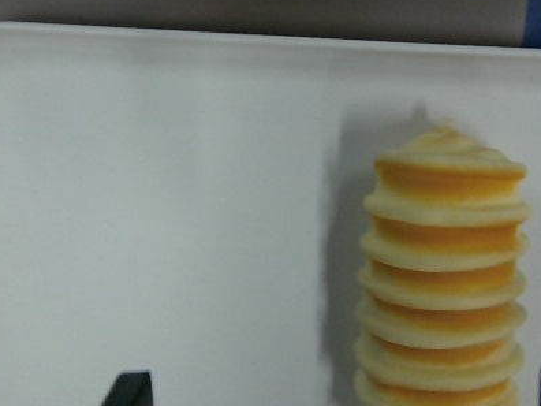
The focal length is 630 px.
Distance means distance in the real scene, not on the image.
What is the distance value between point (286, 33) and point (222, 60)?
0.092 feet

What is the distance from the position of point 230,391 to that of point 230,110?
0.129m

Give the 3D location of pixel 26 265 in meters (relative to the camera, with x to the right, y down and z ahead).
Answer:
(-0.106, 0.027, 0.282)

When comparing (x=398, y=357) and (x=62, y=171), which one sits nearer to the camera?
(x=398, y=357)

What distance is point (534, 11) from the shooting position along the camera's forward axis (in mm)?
245

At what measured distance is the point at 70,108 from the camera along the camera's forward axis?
0.261m

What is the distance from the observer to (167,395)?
298 millimetres

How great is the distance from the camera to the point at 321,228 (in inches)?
10.72

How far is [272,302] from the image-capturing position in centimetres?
28.3

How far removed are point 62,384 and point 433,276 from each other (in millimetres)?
178

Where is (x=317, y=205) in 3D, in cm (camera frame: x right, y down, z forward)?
(2.0, 0.1, 26.9)

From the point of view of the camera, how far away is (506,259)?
0.229 m

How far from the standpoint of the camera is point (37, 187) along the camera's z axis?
0.272 metres

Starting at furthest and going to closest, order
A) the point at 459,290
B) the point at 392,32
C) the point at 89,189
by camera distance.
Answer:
the point at 89,189
the point at 392,32
the point at 459,290

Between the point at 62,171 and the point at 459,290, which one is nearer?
the point at 459,290

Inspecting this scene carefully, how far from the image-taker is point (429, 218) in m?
0.226

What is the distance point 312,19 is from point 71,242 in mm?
139

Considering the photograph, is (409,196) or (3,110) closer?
(409,196)

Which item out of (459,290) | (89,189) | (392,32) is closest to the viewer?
(459,290)

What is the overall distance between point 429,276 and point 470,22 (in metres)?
0.103

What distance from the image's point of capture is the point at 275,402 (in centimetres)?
29.7

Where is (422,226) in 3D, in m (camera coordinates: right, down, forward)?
(0.055, 0.008, 0.228)
